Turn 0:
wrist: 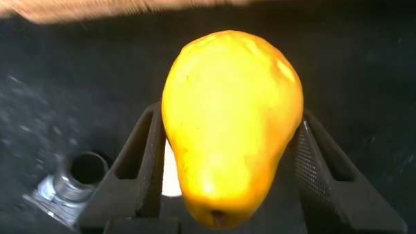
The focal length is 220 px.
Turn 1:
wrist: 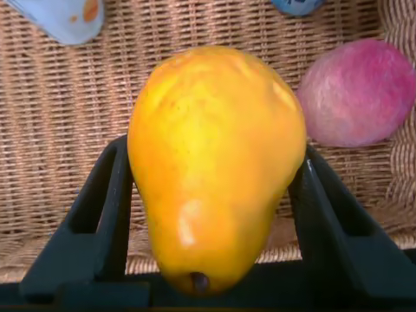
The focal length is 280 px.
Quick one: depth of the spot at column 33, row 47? The spot at column 33, row 47 sits about 223mm away.
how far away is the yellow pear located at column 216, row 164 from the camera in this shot That's 86mm.
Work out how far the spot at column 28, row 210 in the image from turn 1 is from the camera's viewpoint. Estimated at 230mm.
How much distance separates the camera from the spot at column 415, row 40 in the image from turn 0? Looks like 184mm.
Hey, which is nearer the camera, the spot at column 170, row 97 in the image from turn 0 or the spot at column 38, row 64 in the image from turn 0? The closer one is the spot at column 170, row 97 in the image from turn 0.
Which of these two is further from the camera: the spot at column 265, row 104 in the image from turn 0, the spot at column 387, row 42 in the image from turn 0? The spot at column 387, row 42 in the image from turn 0 sits farther back.
